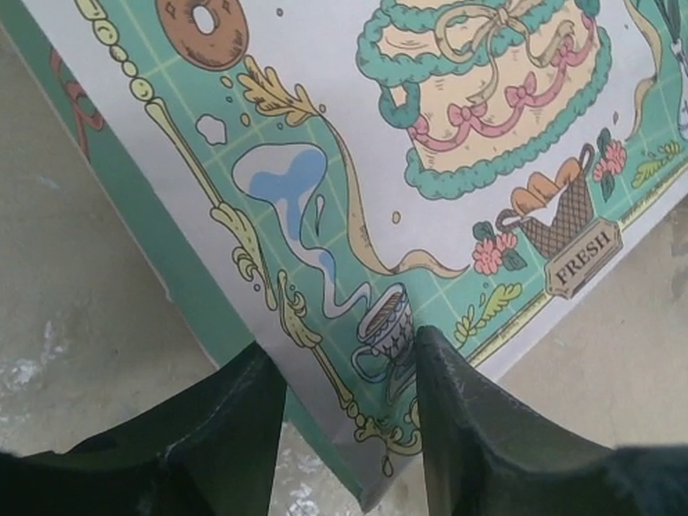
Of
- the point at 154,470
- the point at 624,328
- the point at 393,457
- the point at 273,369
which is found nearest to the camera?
the point at 154,470

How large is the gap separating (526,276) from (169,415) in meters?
0.114

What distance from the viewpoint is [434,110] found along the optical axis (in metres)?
0.145

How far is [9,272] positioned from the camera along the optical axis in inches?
7.93

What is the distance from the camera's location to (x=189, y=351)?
0.221m

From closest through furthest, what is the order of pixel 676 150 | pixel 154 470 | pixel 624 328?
pixel 154 470 → pixel 676 150 → pixel 624 328

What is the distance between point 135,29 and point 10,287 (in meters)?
0.133

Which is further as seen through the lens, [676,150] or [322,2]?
[676,150]

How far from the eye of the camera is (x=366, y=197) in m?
0.137

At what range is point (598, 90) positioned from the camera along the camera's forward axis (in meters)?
0.173

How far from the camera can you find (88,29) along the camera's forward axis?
10.7 cm

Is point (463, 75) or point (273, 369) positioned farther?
point (463, 75)

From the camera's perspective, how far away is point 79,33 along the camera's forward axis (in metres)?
0.106

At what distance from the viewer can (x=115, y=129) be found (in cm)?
10.8

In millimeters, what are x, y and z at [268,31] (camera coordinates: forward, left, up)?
(121, 17, 51)

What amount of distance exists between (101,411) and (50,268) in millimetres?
56

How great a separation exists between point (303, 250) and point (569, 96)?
0.339 feet

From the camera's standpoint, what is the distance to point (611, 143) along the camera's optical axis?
17.8 centimetres

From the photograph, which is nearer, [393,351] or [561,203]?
[393,351]

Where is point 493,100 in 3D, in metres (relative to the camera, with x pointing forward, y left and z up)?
(0.154, -0.043, 0.046)

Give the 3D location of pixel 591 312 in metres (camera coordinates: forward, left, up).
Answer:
(0.309, -0.146, -0.032)

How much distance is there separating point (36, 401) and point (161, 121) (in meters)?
0.139

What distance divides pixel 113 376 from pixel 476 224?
5.81 inches
